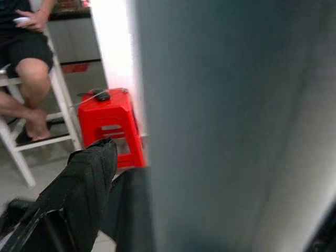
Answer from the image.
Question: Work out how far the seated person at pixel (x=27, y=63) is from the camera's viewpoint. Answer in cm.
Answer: ~98.9 cm

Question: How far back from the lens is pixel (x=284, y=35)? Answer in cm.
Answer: ~2.8 cm

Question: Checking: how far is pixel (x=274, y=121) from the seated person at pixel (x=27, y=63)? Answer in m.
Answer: ~1.212 m

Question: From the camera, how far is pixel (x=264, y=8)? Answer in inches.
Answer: ~1.0 in

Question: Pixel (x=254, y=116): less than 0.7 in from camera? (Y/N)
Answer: N

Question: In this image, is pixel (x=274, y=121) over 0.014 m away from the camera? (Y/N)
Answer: Y

